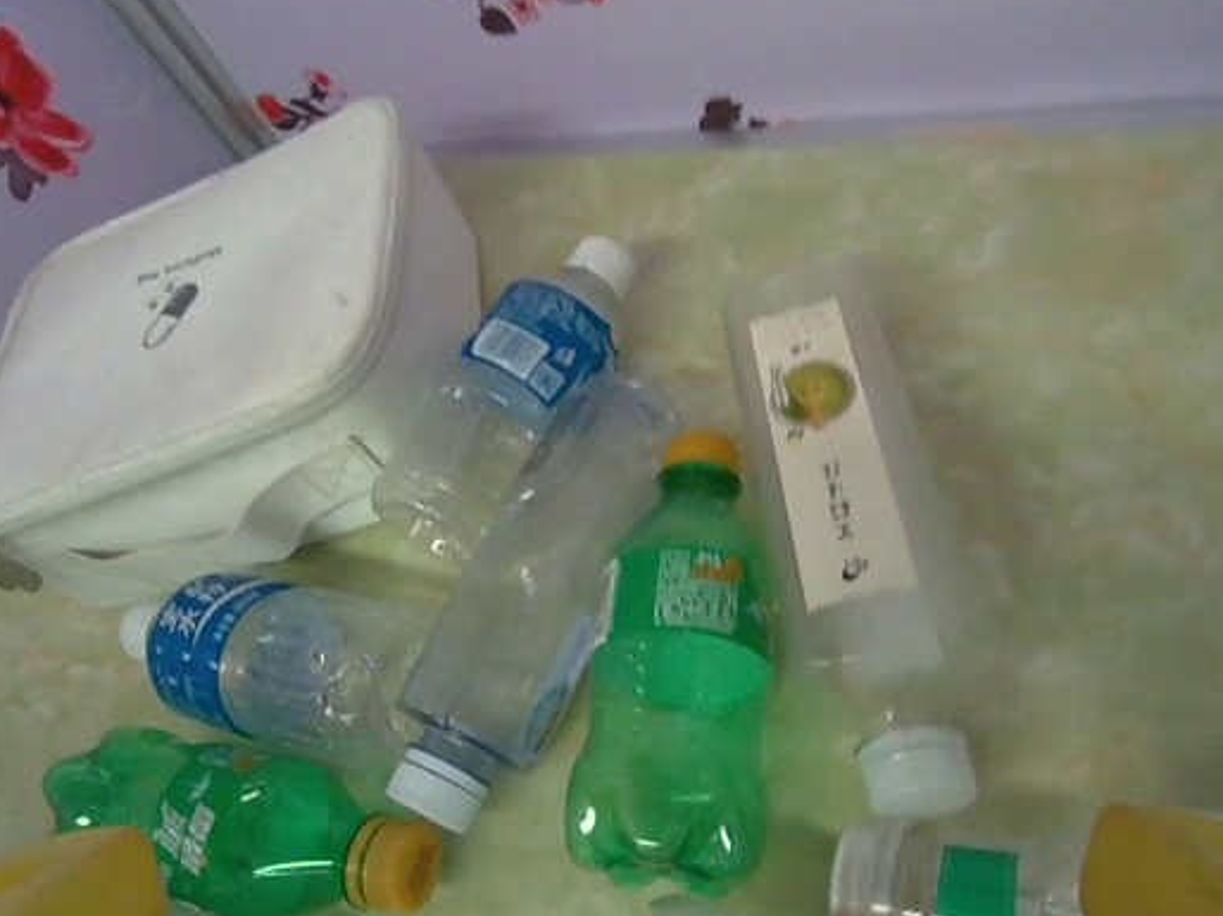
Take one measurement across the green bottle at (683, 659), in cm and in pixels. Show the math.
Physical size ≈ 5.7 cm
Opposite edges: (597, 648), (774, 671)
Apparent size = √((774 − 597)² + (671 − 648)²) = 178 px
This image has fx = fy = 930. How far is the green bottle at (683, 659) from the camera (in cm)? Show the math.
Depth = focal length × physical size / apparent size = 930 × 5.7 / 178 = 29.8 cm
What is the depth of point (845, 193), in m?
0.450
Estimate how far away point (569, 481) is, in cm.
34.8
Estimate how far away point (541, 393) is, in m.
0.386
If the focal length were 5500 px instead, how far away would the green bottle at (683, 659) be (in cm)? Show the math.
Depth = focal length × physical size / apparent size = 5500 × 5.7 / 178 = 176.1 cm
